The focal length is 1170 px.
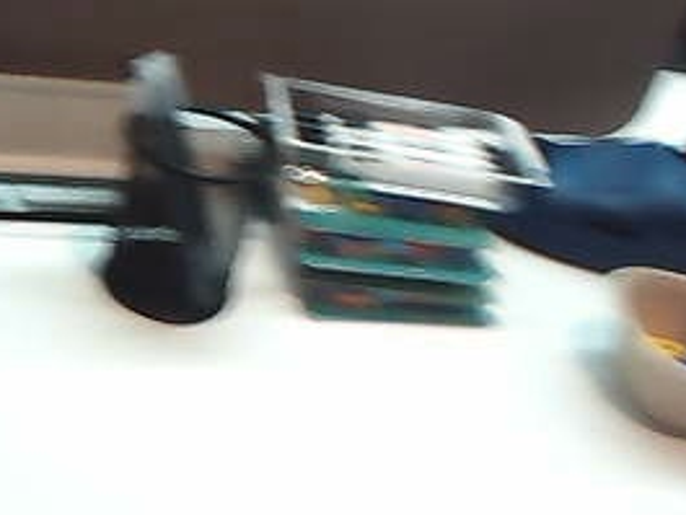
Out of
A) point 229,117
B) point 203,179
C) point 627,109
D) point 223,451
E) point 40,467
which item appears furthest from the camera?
point 627,109

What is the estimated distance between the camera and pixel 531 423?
0.689 m

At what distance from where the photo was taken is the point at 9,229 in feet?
2.307

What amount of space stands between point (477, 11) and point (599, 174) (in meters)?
0.151

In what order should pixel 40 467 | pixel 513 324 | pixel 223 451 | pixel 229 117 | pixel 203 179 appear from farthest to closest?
pixel 229 117 > pixel 513 324 > pixel 203 179 > pixel 223 451 > pixel 40 467

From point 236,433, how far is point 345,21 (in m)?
0.364

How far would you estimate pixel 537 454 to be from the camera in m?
0.667

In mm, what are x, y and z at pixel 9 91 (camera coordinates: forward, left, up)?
(762, 223, 110)

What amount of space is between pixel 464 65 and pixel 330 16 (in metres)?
0.126

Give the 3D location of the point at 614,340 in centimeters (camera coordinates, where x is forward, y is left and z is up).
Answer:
(78.7, -17.1, -5.1)

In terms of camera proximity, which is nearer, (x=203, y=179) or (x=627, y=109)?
(x=203, y=179)

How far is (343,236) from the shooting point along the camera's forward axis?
2.399ft

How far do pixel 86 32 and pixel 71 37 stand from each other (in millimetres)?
11

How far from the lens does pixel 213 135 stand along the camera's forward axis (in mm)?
831

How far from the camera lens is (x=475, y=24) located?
2.940 ft

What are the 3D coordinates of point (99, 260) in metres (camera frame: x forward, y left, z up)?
(0.703, 0.147, -0.002)

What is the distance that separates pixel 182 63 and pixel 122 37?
1.98 inches

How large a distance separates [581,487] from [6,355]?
0.308m

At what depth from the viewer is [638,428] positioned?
2.346 ft

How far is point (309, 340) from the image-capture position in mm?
693

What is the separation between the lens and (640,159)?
2.852ft

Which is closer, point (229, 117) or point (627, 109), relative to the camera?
point (229, 117)

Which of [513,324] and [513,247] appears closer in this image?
[513,324]
